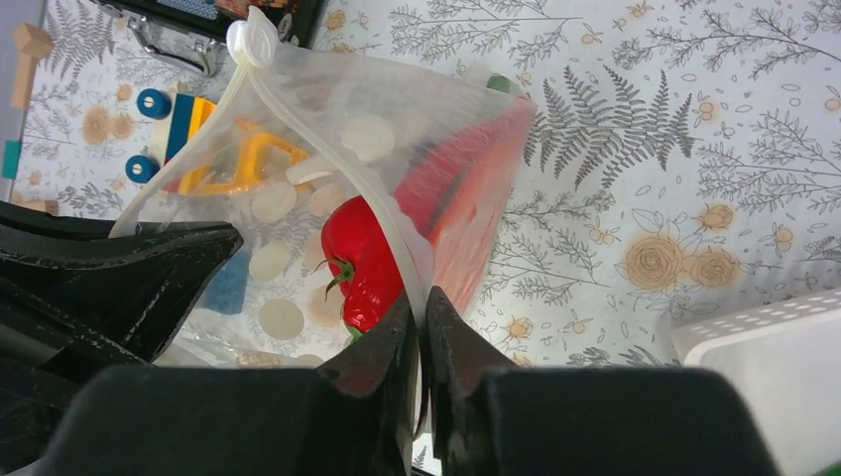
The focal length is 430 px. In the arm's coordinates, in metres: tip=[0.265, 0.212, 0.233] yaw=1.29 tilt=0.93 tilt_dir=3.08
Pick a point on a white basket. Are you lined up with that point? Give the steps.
White basket: pixel (769, 346)
Going straight down, the gripper lands at: (503, 270)
Error right in the picture: about 0.192 m
Error up in the picture: about -0.056 m
Picture right, in the arm's axes = (cos(yaw), sin(yaw)) = (cos(1.29), sin(1.29)) = (0.277, 0.961)
Picture up, in the arm's axes = (-sin(yaw), cos(yaw)) = (-0.961, 0.277)
Move = error right * picture right + error up * picture up = 0.192 * (0.277, 0.961) + (-0.056) * (-0.961, 0.277) = (0.107, 0.169) m
New position = tip + move = (0.265, 0.212) + (0.107, 0.169) = (0.372, 0.381) m
Distance to move = sqrt(0.107^2 + 0.169^2) = 0.200 m
Lined up (within 0.02 m)? 0.200 >= 0.02, so no
